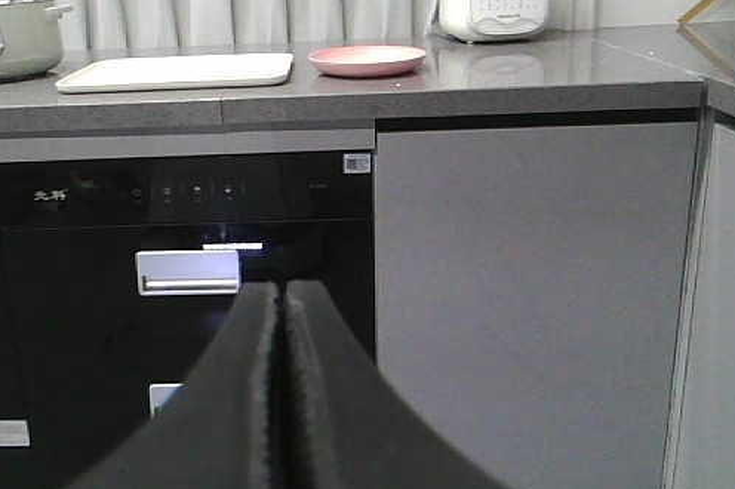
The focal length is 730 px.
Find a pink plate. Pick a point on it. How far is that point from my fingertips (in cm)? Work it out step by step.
Where the fingertips would meet: at (282, 336), depth ≈ 12.0 cm
Pink plate: at (337, 64), depth ≈ 116.1 cm
Ahead = object depth - fingertip depth = 116.1 - 12.0 = 104.1 cm
Right of the fingertips ≈ 8.7 cm
Down from the fingertips ≈ -17.1 cm
Straight-line distance = √(ahead² + right² + down²) = √(104.1² + 8.7² + (-17.1)²) = 105.9 cm
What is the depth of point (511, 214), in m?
1.106
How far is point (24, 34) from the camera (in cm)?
128.3
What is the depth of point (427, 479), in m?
0.067
